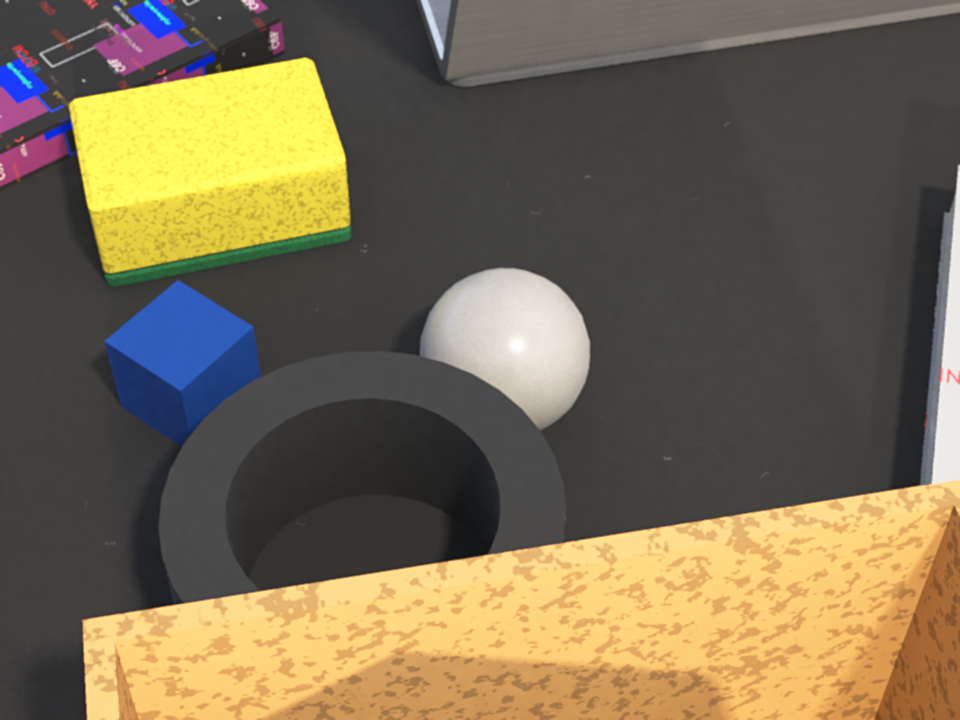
> Depth estimate for the ball at pixel (513, 339), please. I need it in meters. Digits only.
0.506
> Estimate how far from the lens the sponge at pixel (211, 171) is. I need it in meters. Digits only.
0.566
> Where along the depth axis is the block at pixel (181, 360), counting from the camera (meters)? Digits only.
0.523
> In this picture, how far from the camera is pixel (295, 521) (meters)? Digits only.
0.524
